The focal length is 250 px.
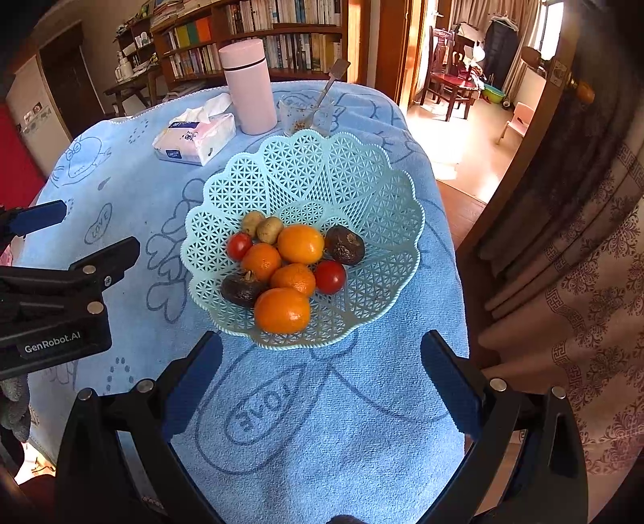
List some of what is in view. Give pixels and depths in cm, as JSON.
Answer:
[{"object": "fruit", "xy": [300, 243], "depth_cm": 21.0}, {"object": "basket", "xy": [362, 169], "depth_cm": 23.7}]

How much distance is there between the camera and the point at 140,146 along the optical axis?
0.376 m

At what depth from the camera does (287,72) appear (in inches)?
39.14

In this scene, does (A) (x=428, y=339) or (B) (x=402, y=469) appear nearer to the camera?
(A) (x=428, y=339)

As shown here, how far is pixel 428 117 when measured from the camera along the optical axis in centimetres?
186.7

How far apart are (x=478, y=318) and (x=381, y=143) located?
85.8cm

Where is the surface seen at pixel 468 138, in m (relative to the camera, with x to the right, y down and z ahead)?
(1.344, -1.134, 1.717)

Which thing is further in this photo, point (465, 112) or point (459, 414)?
point (465, 112)

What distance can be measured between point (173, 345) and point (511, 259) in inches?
44.32

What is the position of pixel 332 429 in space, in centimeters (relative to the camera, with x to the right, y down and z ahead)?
(1.0, 13.0, 16.3)

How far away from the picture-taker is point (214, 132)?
306 millimetres

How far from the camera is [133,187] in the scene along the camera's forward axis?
1.035ft

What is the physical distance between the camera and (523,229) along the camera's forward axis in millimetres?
718

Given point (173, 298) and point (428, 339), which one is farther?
point (173, 298)

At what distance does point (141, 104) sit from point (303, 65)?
250.8 cm

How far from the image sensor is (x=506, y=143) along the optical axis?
174.4 centimetres

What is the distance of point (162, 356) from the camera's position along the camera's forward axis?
0.652 ft

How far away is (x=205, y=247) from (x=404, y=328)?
0.197 m
